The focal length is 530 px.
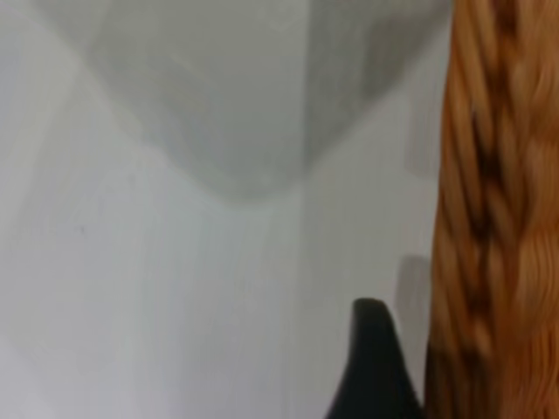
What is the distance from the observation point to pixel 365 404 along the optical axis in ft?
0.280

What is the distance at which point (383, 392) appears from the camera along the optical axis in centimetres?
8.9

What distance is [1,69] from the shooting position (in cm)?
29.3

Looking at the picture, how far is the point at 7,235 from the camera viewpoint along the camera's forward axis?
29.8 cm

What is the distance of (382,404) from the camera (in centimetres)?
8.5

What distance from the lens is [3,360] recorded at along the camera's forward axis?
30.5cm

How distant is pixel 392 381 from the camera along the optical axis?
9.2cm

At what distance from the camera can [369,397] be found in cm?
8.7
